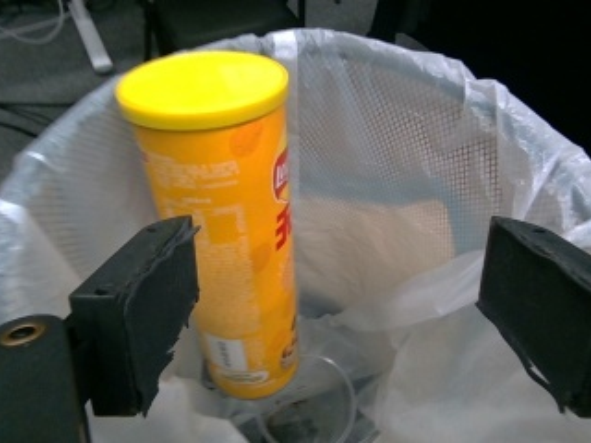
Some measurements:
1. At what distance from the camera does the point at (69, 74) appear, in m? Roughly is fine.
1.58 metres
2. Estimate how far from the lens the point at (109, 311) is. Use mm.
66 millimetres
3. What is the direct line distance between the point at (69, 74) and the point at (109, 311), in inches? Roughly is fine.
72 inches
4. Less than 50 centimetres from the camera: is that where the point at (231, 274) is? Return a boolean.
True
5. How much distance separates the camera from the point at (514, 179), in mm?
195 millimetres
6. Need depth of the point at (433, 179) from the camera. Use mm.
236 millimetres
